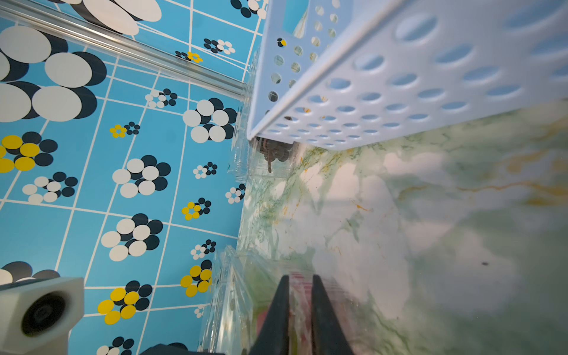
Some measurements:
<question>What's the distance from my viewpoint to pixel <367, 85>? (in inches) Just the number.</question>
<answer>2.9</answer>
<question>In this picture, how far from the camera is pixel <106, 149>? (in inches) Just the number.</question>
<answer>19.1</answer>
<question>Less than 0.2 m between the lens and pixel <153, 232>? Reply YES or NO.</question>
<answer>NO</answer>
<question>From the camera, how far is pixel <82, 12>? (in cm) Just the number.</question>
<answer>43.2</answer>
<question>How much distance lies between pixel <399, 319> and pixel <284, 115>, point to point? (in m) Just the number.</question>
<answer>0.122</answer>
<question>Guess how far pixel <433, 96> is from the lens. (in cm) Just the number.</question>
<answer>7.5</answer>
